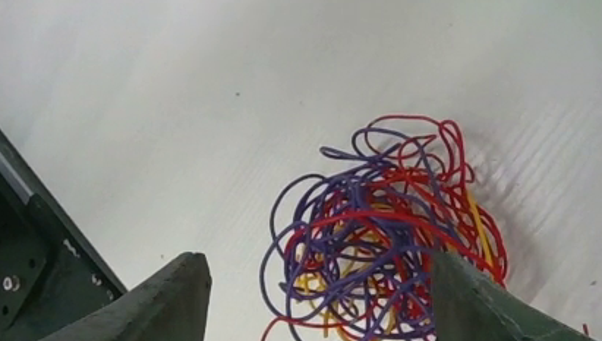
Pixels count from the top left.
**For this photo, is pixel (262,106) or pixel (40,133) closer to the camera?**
pixel (262,106)

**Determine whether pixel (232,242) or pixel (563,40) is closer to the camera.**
pixel (563,40)

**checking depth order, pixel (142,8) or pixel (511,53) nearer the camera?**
pixel (511,53)

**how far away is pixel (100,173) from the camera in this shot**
approx. 40.5 centimetres

